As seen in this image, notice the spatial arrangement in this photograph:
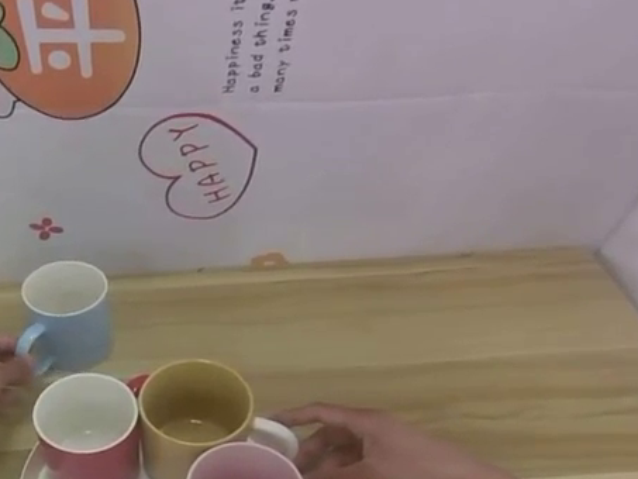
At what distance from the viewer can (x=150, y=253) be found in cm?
72.5

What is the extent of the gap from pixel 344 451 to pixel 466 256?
1.193ft

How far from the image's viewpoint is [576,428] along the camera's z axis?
0.667 m

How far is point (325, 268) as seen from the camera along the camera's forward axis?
0.809 m

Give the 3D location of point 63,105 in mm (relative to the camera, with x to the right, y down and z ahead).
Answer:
(-218, -134, 572)

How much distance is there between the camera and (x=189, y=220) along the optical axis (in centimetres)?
70.4

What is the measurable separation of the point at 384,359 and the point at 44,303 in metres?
0.343

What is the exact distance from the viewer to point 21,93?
0.552m

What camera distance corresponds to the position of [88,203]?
0.657 m

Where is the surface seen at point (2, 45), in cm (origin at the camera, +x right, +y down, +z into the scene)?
(-24.8, -17.7, 51.9)

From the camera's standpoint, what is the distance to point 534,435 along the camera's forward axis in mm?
650

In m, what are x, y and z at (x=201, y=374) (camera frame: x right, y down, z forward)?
(-0.084, 0.111, 0.496)

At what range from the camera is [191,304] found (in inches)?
28.65

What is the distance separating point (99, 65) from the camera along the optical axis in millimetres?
557
